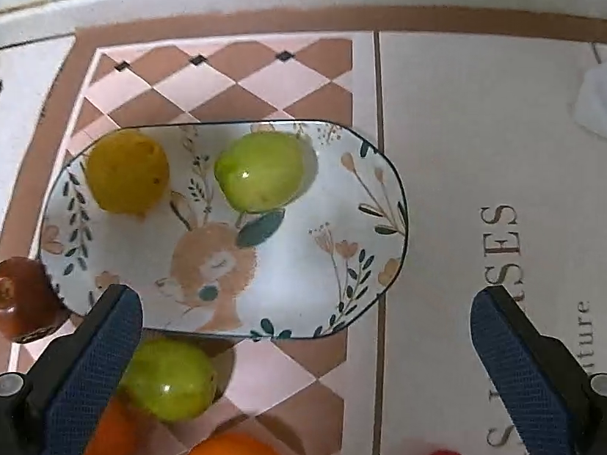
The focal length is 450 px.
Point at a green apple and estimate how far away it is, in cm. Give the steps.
Position in the image: (260, 169)
Edge pixels: (216, 179), (303, 163)
Apparent span = √((303 - 216)² + (179 - 163)²) = 88 px
True span ≈ 5.8 cm
Distance = focal length × true span / apparent span = 450 × 5.8 / 88 = 29.7 cm
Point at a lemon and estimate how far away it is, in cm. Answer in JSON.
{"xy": [125, 162], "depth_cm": 28.6}
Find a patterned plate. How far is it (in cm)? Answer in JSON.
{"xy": [297, 271], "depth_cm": 29.7}
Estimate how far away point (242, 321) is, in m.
0.272
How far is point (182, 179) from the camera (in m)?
0.339
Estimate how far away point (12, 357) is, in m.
0.286
